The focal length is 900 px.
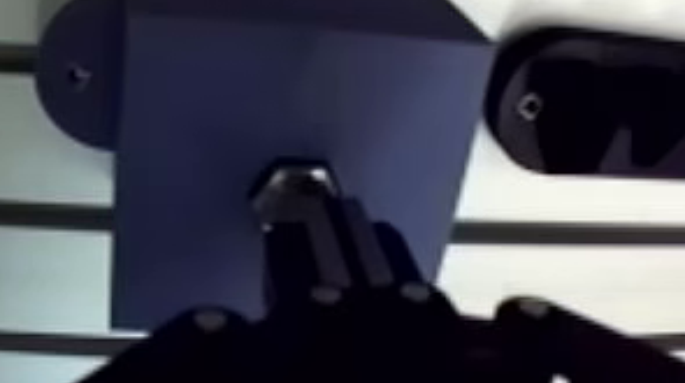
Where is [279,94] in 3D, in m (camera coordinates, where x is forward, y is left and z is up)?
(0.174, 0.012, 0.019)

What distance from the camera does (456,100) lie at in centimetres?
18.4

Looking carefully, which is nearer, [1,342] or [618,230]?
[1,342]

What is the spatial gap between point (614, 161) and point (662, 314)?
11.8cm

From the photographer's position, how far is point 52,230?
0.849ft

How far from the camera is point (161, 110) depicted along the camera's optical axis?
17.1 centimetres

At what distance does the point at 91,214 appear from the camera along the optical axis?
0.863 ft

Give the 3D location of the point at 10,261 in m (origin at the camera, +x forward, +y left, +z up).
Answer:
(0.261, 0.102, -0.022)

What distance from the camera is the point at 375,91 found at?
17.8 centimetres

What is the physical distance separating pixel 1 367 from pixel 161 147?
0.148 meters

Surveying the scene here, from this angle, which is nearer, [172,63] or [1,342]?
[172,63]

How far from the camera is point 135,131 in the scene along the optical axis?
6.75 inches

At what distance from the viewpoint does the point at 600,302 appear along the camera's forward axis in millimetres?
321

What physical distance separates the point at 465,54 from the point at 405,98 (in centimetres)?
1.5

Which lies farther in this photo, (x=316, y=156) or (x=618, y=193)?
(x=618, y=193)

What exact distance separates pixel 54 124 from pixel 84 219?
4.2 cm

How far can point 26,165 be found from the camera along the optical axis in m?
0.246
